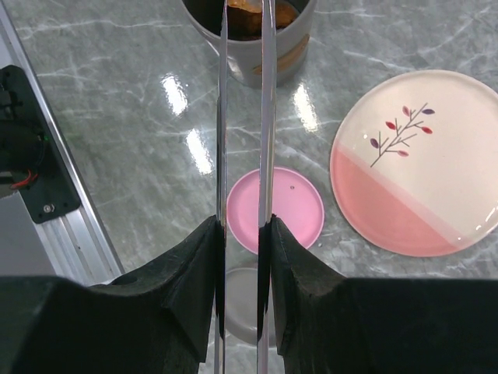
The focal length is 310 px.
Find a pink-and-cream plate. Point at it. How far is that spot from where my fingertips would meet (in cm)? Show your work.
Where the fingertips would meet: at (243, 223), depth ≈ 14.9 cm
Pink-and-cream plate: at (412, 164), depth ≈ 35.0 cm
Ahead = object depth - fingertip depth = 35.0 - 14.9 = 20.1 cm
Right of the fingertips ≈ 18.7 cm
Down from the fingertips ≈ -4.3 cm
Total distance = sqrt(ahead^2 + right^2 + down^2) = sqrt(20.1^2 + 18.7^2 + (-4.3)^2) = 27.8 cm
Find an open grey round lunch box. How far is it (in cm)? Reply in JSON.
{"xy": [289, 48], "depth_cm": 25.3}
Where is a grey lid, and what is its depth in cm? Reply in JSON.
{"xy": [241, 304], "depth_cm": 39.4}
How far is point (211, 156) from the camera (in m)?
0.381
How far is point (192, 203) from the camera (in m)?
0.390
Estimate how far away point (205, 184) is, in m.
0.386
